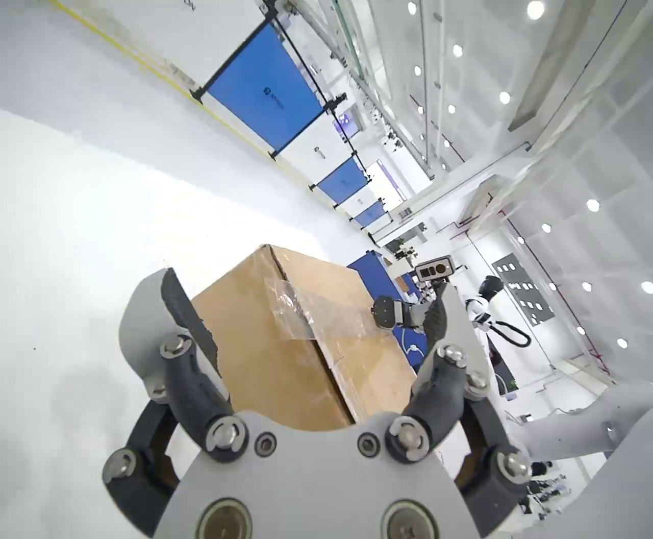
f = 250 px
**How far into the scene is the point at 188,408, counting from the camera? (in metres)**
Roughly 0.07 m.

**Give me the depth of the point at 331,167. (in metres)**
Roughly 4.79 m.

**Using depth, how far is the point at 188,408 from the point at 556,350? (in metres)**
Roughly 9.23 m.

